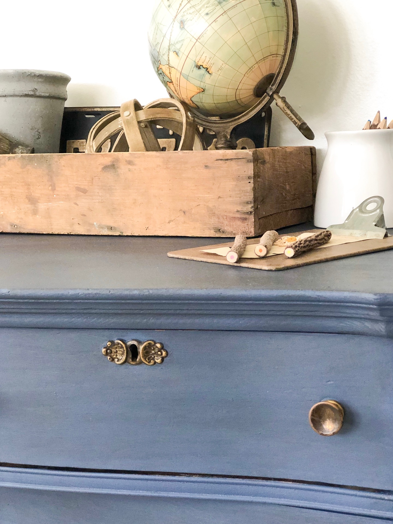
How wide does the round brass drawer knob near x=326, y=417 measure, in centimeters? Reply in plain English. For the round brass drawer knob near x=326, y=417, the width is 3.3 centimeters.
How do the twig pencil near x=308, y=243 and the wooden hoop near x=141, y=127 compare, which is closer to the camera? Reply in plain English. Of the twig pencil near x=308, y=243 and the wooden hoop near x=141, y=127, the shallower in depth is the twig pencil.
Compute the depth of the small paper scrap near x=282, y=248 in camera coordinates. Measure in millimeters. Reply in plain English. The small paper scrap near x=282, y=248 sits 755 millimeters from the camera.
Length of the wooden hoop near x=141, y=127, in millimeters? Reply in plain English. Physically, the wooden hoop near x=141, y=127 is about 134 millimeters in length.
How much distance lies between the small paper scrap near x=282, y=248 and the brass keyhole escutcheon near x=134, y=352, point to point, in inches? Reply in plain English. The small paper scrap near x=282, y=248 and the brass keyhole escutcheon near x=134, y=352 are 7.3 inches apart.
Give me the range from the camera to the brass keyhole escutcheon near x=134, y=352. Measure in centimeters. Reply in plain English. The brass keyhole escutcheon near x=134, y=352 appears at a camera distance of 69.1 centimeters.
